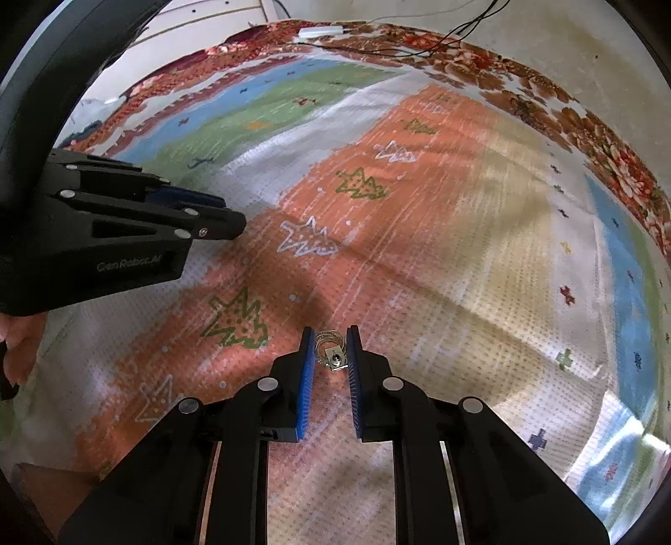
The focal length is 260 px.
<question>So how far away from us is the spot at pixel (441, 147) in this picture? In cm, please.</question>
<answer>22.5 centimetres</answer>
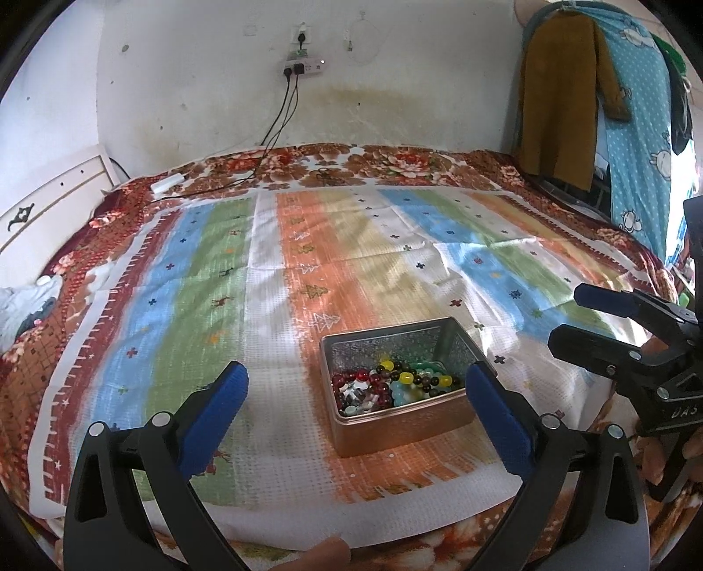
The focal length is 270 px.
<question>So how far away from us is the spot at pixel (313, 143) in this picture? In cm, please.</question>
<answer>102.2 centimetres</answer>
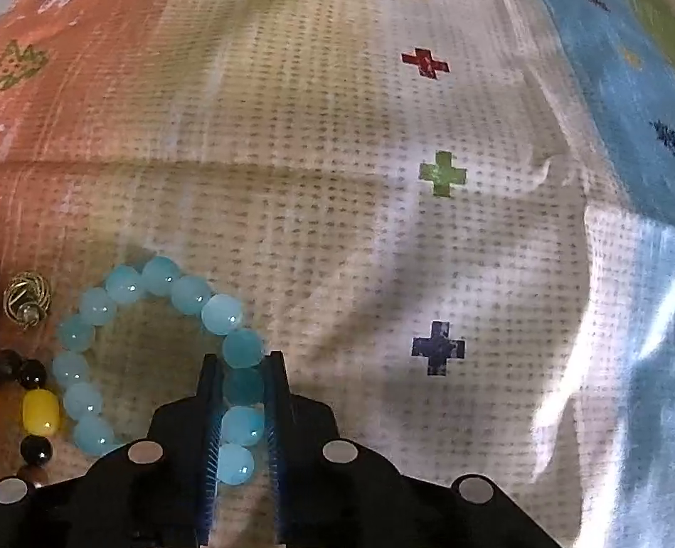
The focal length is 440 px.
<question>So how far away from us is the spot at pixel (71, 119) in this picture? In cm, please.</question>
<answer>13.8 centimetres</answer>
